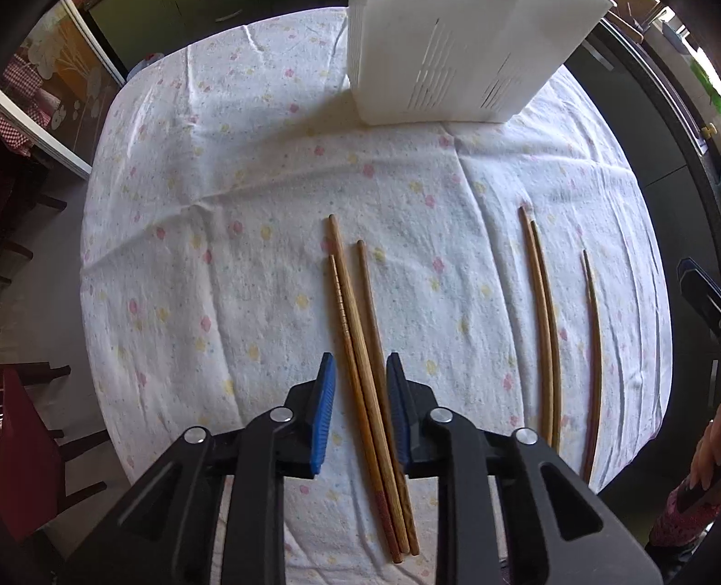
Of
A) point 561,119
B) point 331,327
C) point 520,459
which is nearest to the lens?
point 520,459

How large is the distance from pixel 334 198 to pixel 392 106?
7.4 centimetres

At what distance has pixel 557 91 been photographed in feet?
0.67

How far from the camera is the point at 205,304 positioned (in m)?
0.15

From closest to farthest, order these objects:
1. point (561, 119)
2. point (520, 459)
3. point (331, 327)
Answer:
point (520, 459)
point (331, 327)
point (561, 119)

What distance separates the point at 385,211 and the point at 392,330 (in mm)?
71

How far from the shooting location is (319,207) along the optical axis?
0.16m

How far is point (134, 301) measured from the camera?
14.8 centimetres

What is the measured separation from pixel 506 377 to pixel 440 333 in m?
0.06

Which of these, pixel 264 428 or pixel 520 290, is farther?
pixel 520 290

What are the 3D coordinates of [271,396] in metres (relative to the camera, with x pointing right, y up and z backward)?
(-0.051, -0.060, -0.149)

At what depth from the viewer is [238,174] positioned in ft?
0.53

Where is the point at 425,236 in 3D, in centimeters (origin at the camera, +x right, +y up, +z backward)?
(3.9, 3.4, -16.6)

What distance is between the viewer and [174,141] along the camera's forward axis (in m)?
0.16

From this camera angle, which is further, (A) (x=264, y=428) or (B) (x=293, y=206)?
(B) (x=293, y=206)

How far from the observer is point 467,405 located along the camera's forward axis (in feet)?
0.51

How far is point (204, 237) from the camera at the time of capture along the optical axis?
0.514 feet

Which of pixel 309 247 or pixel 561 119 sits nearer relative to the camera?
pixel 309 247

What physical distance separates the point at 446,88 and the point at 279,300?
16.9cm

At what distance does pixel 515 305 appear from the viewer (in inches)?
6.51

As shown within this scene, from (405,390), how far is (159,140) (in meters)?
0.25

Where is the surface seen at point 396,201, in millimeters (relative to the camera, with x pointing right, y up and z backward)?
(22, 57, -168)

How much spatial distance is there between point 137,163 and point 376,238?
0.679 ft
